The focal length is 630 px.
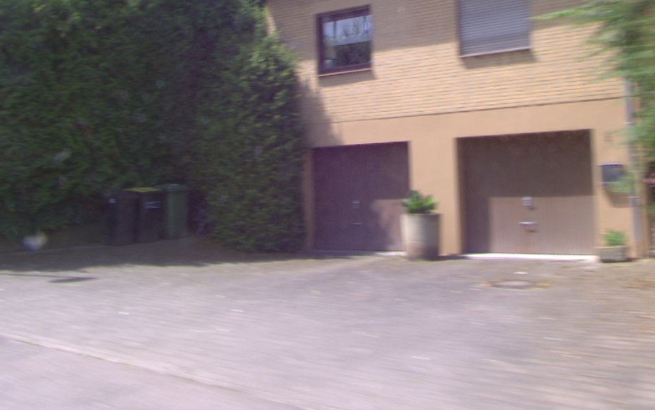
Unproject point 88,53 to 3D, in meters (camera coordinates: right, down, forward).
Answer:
(-4.32, -2.65, 11.46)

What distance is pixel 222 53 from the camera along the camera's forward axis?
531 inches

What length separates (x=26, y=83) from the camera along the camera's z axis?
35.9ft

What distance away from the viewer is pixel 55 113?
11.2m

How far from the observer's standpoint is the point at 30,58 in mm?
10869

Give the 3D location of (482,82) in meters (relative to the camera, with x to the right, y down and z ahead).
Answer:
(2.87, -2.16, 11.46)

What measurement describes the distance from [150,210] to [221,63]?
3.29 m

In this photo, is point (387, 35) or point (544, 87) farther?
point (387, 35)

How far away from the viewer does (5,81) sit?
10523 mm

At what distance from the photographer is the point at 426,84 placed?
1204cm

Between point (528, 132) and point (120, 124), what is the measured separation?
25.2 feet

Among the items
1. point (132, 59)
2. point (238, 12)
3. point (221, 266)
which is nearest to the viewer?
point (221, 266)

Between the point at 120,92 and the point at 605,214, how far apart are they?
9008mm

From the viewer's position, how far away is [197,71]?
44.5 feet

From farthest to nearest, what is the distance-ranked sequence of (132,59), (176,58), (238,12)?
(238,12)
(176,58)
(132,59)

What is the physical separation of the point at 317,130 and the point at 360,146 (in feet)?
3.22

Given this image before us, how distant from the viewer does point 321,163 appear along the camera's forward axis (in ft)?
45.1

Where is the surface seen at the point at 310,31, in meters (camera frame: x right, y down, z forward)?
(-0.37, -3.58, 13.36)

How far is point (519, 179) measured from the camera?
454 inches

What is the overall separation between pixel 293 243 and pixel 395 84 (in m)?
3.71

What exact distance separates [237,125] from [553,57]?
607 cm

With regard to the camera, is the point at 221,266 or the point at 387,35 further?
the point at 387,35
